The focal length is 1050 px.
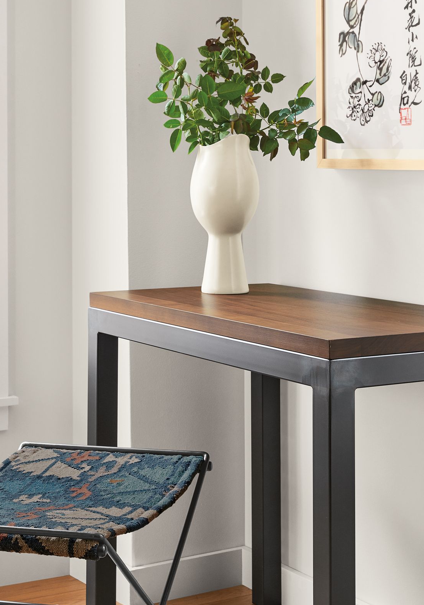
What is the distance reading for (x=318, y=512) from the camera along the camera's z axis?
1.85 meters

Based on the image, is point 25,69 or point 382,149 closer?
point 382,149

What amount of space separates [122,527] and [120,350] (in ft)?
3.40

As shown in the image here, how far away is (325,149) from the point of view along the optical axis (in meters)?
2.58

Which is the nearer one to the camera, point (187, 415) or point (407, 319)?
point (407, 319)

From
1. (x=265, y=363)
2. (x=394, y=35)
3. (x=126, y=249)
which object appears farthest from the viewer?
(x=126, y=249)

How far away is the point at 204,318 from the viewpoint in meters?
2.15

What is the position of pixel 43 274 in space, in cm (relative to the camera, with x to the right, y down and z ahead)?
(-50, -8, 310)

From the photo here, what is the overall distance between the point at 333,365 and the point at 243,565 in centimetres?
140

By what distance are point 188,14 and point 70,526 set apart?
1576 millimetres

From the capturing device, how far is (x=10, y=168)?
3.02 metres

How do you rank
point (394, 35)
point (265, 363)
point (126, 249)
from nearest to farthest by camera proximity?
point (265, 363), point (394, 35), point (126, 249)

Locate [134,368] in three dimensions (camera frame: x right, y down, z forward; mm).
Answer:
(-207, 177, 2801)

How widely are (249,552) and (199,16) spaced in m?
1.51

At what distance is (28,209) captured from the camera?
3057 mm

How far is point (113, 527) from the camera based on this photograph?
183 centimetres

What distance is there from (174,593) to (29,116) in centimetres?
141

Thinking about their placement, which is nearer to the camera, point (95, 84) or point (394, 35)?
point (394, 35)

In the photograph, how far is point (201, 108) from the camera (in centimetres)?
246

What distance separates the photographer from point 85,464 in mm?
2279

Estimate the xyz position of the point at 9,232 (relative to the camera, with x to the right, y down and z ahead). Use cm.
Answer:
(-58, -20, 303)

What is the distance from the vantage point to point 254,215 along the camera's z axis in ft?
9.59

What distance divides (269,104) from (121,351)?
0.78 metres
